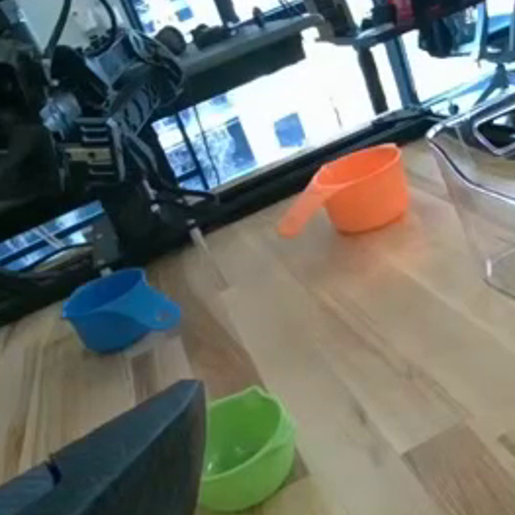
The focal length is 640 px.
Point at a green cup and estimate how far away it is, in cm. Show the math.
Position in the image: (251, 431)
Endpoints: (244, 508), (255, 387)
Size in the image = √((255 - 244)² + (508 - 387)²) = 121 px
True size ≈ 6.8 cm
Depth = focal length × true size / size in the image = 640 × 6.8 / 121 = 36.0 cm
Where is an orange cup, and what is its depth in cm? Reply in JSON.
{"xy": [359, 187], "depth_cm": 56.2}
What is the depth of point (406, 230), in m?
0.565
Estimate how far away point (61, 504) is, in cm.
6.3
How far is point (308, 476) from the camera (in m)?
0.338
